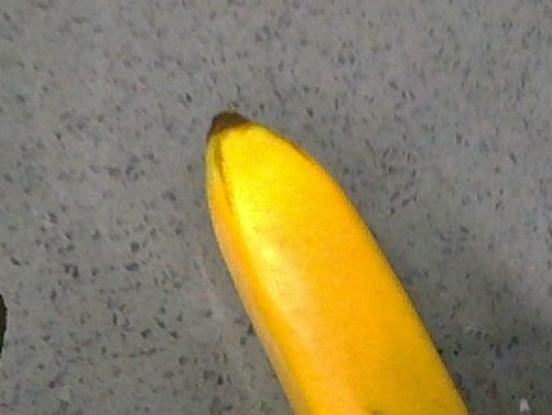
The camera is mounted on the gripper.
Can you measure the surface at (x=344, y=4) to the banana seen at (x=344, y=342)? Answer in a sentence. distance from the surface at (x=344, y=4) to the banana seen at (x=344, y=342) is roughly 109 mm
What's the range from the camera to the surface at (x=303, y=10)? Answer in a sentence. The surface at (x=303, y=10) lies at roughly 219 mm from the camera.
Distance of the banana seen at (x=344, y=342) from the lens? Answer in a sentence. The depth at the banana seen at (x=344, y=342) is 161 mm.
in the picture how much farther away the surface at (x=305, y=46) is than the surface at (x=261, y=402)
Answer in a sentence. Measured from the camera, the surface at (x=305, y=46) sits behind the surface at (x=261, y=402) by 30 mm.
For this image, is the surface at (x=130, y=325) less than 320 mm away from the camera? Yes
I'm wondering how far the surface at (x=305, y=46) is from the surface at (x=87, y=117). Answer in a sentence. Taking depth into account, the surface at (x=87, y=117) and the surface at (x=305, y=46) are 66 mm apart.
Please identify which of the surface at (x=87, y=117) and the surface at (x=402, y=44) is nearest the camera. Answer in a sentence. Out of the surface at (x=87, y=117) and the surface at (x=402, y=44), closest to the camera is the surface at (x=87, y=117).
